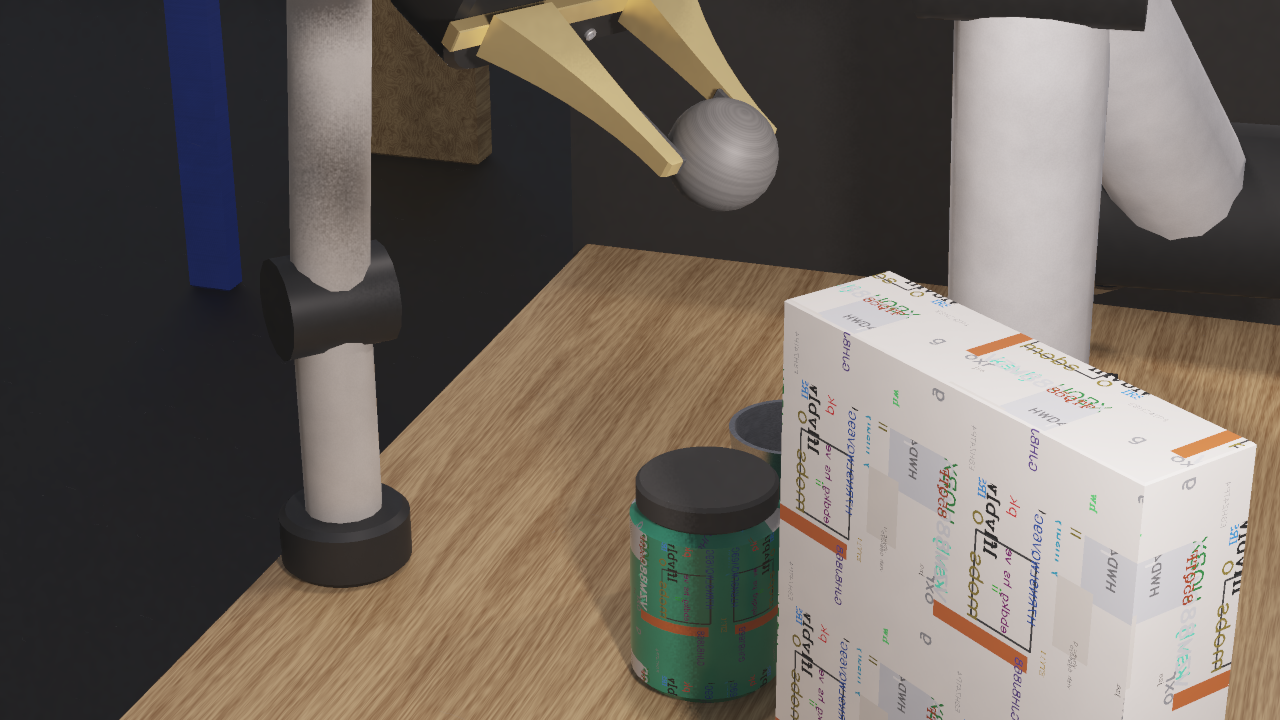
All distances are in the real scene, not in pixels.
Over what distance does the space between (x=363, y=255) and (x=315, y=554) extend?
0.176m

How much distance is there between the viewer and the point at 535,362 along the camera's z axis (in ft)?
5.144

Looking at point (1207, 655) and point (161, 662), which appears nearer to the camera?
point (1207, 655)

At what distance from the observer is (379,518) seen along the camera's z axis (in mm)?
1289

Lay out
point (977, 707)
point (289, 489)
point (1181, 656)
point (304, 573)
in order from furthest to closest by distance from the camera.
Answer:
point (289, 489) > point (304, 573) > point (977, 707) > point (1181, 656)

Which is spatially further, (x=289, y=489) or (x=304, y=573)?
(x=289, y=489)

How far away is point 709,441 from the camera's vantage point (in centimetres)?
145.5

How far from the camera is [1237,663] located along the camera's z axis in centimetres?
120.9

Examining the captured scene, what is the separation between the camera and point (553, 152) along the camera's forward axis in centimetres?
384.4

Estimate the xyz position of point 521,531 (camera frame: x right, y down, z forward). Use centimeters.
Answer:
(-7.0, 10.1, 134.7)

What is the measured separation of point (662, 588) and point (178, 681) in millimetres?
263

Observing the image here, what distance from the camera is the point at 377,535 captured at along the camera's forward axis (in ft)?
4.193

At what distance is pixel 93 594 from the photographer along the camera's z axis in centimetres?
250.3

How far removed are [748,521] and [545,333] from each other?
50.1 cm

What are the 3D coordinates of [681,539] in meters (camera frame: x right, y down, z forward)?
(0.021, 0.089, 1.137)

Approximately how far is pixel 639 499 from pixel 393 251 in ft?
7.615

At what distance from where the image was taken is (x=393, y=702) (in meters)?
1.180

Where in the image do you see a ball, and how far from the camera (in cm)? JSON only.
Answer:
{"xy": [724, 154], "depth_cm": 78.4}
